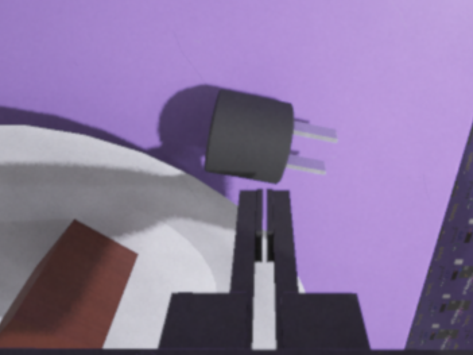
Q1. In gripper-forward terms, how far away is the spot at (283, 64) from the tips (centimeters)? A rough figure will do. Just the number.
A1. 4

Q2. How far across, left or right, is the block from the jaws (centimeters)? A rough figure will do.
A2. left by 7

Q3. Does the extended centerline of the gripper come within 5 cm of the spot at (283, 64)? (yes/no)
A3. yes

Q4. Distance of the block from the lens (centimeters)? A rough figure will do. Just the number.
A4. 14

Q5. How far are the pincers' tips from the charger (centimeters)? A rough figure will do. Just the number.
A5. 2

